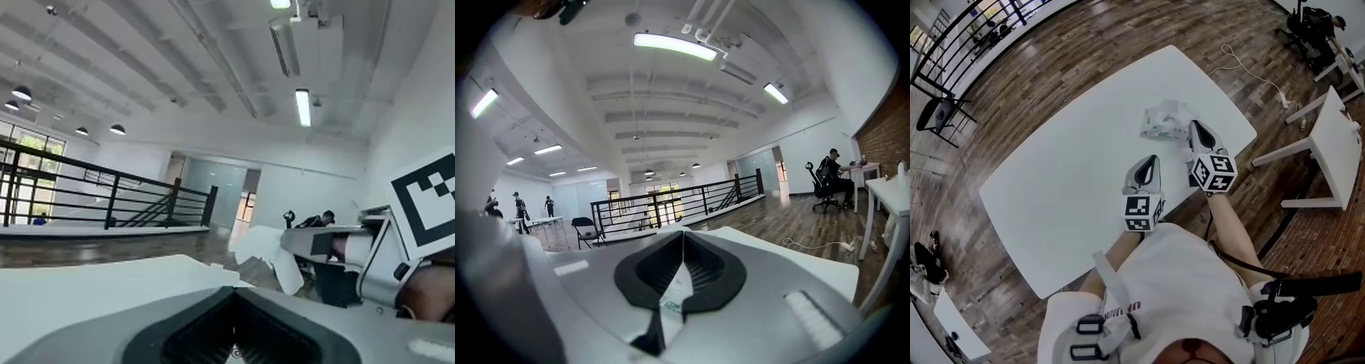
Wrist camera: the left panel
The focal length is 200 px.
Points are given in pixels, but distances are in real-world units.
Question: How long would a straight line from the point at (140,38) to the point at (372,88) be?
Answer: 13.9 feet

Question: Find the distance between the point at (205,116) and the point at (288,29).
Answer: 13.9 feet

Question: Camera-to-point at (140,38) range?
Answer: 10.6 feet

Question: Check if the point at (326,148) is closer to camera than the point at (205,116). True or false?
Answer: true

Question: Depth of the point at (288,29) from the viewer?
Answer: 5.6 feet

